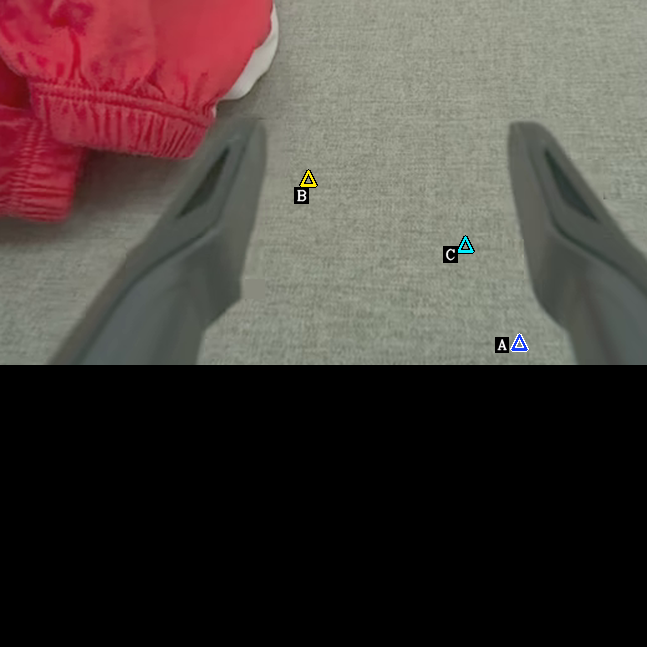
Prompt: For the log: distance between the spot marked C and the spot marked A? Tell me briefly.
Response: That's roughly 34 mm.

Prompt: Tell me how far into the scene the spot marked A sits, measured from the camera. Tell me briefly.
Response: Approximately 173 mm.

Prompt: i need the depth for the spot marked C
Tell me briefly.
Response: I'd estimate 195 mm.

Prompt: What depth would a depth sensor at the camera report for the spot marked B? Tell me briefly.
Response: Somewhere near 222 mm.

